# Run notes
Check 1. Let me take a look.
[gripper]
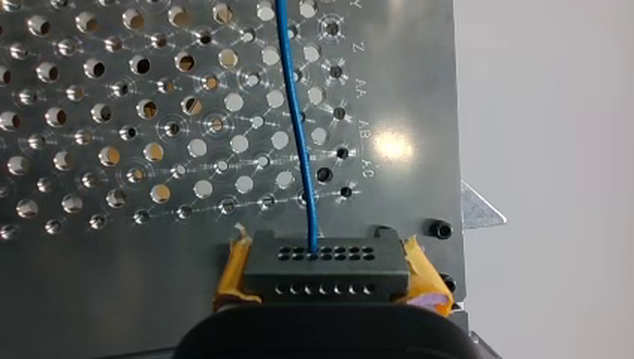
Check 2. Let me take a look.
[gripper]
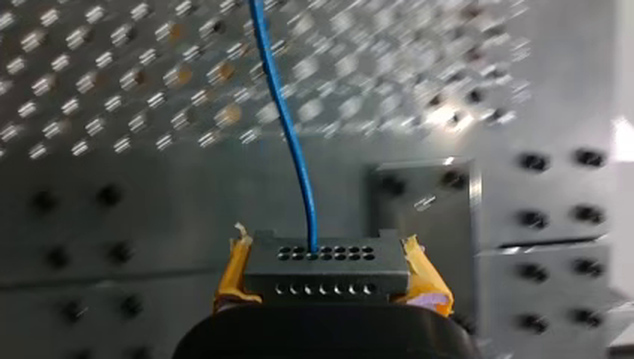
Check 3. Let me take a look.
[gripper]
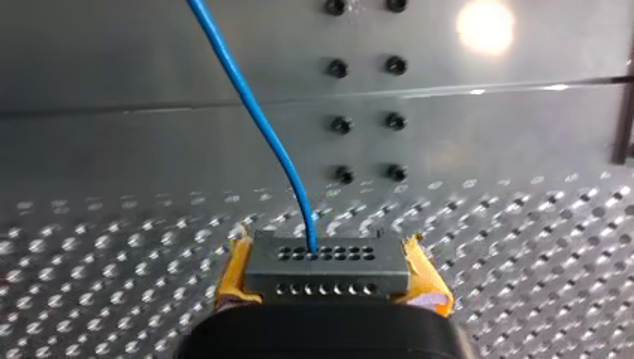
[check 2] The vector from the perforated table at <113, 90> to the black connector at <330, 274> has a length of 15.5 centimeters.
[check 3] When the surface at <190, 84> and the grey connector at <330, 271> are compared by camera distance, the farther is the surface at <190, 84>.
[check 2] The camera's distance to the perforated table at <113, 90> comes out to 21.0 centimeters.
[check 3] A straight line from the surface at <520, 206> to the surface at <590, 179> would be 4.2 centimeters long.
